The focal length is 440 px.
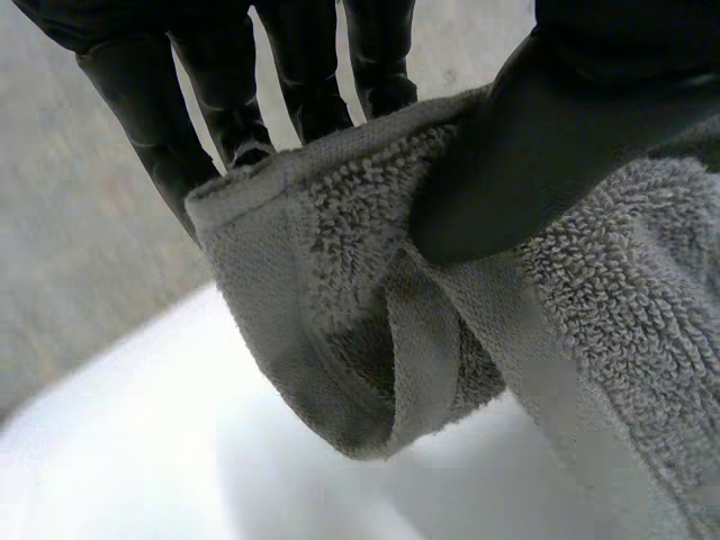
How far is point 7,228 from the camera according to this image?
18.62 inches

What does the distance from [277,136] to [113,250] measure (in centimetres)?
25.1

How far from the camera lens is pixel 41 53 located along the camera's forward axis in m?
0.446

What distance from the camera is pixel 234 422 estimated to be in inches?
13.82

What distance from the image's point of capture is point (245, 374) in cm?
39.8

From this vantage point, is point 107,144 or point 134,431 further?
point 107,144

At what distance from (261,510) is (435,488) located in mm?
112

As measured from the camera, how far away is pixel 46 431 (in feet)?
1.481

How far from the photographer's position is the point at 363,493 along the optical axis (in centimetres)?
25.5

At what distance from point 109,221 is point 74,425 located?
230 millimetres

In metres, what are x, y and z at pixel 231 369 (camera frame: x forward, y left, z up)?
(0.414, 0.122, -0.090)

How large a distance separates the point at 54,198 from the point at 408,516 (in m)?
0.493

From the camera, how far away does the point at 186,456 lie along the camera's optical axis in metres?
0.340

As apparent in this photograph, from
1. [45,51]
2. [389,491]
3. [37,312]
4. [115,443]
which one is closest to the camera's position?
[389,491]

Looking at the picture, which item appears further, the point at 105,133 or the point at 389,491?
the point at 105,133

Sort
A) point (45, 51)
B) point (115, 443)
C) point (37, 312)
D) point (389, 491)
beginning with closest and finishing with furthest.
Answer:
1. point (389, 491)
2. point (115, 443)
3. point (45, 51)
4. point (37, 312)

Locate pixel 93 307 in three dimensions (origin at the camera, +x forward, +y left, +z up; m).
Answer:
(0.536, 0.327, -0.042)

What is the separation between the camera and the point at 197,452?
338 millimetres

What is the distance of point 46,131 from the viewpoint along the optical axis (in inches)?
18.34

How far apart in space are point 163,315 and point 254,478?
13.28 inches

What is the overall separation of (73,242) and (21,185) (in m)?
0.077

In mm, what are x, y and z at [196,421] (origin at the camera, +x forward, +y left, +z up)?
(370, 139, -124)

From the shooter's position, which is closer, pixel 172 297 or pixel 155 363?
pixel 155 363
